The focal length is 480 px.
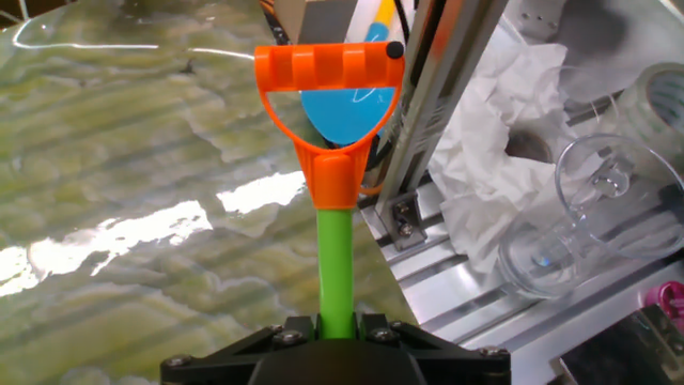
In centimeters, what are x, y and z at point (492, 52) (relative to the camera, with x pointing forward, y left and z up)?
(50.8, -15.4, 14.2)

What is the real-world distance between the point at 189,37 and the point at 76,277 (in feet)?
0.84

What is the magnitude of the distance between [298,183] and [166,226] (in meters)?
0.12

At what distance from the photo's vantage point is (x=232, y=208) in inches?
16.34

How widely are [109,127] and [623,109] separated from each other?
19.14 inches

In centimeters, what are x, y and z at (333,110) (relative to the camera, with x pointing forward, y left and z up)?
(45.3, 1.1, 7.3)

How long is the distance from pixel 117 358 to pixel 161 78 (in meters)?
0.26

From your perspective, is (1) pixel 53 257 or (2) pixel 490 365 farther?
(1) pixel 53 257

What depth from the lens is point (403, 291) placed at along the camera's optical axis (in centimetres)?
39.8

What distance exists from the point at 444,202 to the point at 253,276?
0.559 feet

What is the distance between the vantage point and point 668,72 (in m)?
0.47

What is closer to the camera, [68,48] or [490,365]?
[490,365]

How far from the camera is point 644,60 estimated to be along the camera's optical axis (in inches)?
21.47

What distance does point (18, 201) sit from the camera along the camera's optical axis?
0.40 m

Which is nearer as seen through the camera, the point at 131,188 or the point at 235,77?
the point at 131,188

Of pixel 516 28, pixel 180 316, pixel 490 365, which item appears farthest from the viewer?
pixel 516 28

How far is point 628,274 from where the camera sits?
0.43 metres

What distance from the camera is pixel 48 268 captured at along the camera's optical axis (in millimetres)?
376

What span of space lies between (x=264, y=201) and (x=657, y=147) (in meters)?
0.37

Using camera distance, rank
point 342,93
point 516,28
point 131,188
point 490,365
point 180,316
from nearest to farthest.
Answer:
point 490,365 < point 180,316 < point 131,188 < point 342,93 < point 516,28

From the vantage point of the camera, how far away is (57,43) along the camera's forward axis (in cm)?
47.2

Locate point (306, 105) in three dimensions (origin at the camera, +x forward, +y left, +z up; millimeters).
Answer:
(444, 36, 76)

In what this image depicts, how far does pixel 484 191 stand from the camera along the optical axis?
41.0cm
